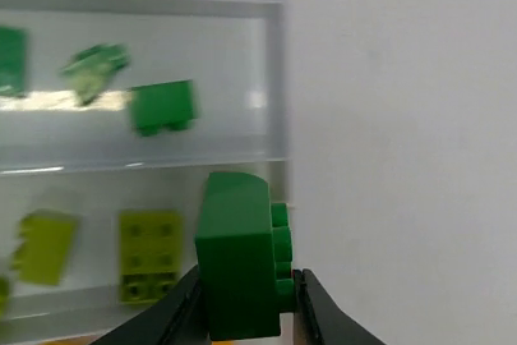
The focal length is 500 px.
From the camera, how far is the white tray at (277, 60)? 0.293m.
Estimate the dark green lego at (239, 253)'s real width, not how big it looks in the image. 0.027m.
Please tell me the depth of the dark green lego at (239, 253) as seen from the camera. 0.127m.
